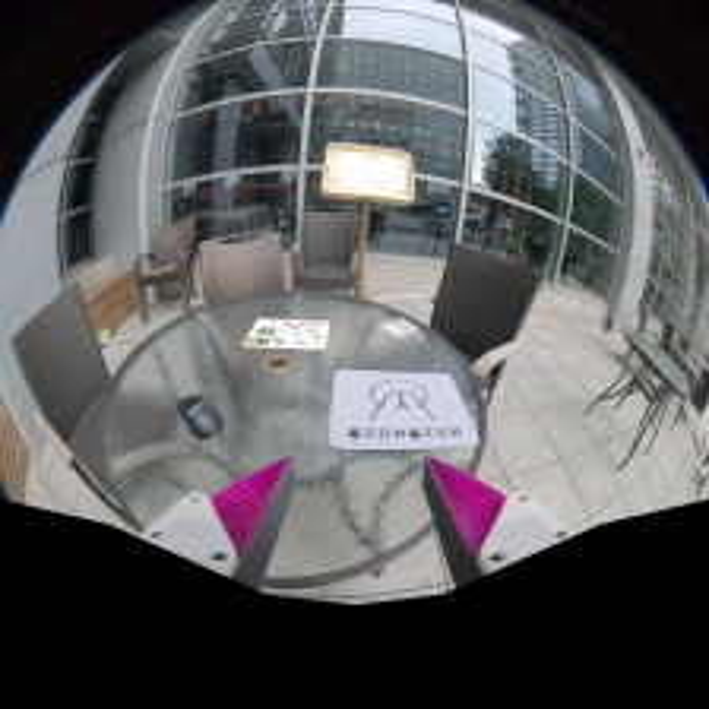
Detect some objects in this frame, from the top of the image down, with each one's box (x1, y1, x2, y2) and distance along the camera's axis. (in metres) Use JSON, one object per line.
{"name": "lighted sign stand", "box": [320, 142, 415, 298], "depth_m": 1.093}
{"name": "brown wicker chair", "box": [291, 212, 358, 291], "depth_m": 2.553}
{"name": "brown wicker chair", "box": [133, 218, 196, 323], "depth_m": 2.442}
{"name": "brown wicker chair", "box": [199, 231, 285, 304], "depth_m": 1.415}
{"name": "brown wicker chair", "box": [430, 244, 541, 402], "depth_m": 1.219}
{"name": "small outdoor table", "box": [104, 291, 487, 589], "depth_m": 0.331}
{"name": "white paper", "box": [244, 320, 329, 348], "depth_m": 0.719}
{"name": "white paper", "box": [383, 320, 421, 339], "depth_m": 0.807}
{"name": "white paper", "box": [329, 370, 478, 449], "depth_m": 0.508}
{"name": "black computer mouse", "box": [177, 396, 225, 440], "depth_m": 0.412}

